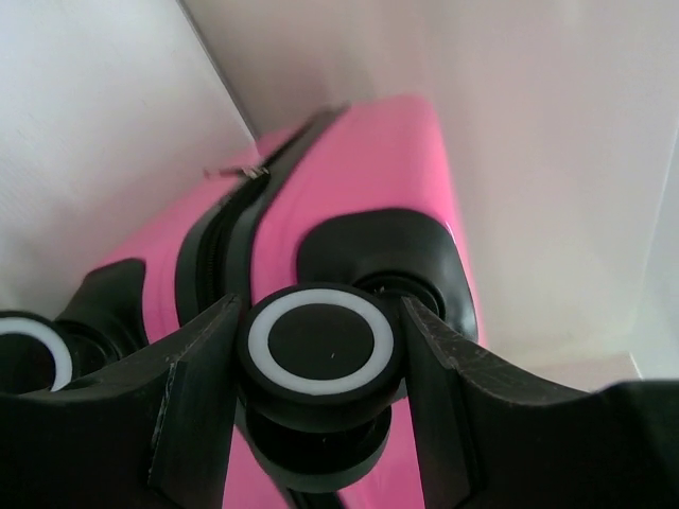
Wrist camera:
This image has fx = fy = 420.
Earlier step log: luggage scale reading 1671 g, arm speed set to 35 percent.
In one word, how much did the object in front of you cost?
Unknown
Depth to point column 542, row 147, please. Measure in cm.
It's 56.6 centimeters away.
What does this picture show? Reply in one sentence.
A pink suitcase with black corner pieces, a dark zip and black wheels is seen close up between the dark fingers of my gripper, against pale surfaces.
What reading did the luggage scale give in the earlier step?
The luggage scale read 1671 g.
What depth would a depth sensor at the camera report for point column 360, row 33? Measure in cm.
The depth is 48.2 centimeters.
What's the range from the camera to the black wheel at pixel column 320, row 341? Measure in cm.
Depth: 12.6 centimeters.
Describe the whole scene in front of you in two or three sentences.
My dark gripper fingers are at the bottom of the view, on either side of a black wheel with a pale ring on it. The wheel belongs to a bright pink suitcase with black corners and a dark zip, and another similar wheel is at the left edge. Behind it are plain, pale surfaces.
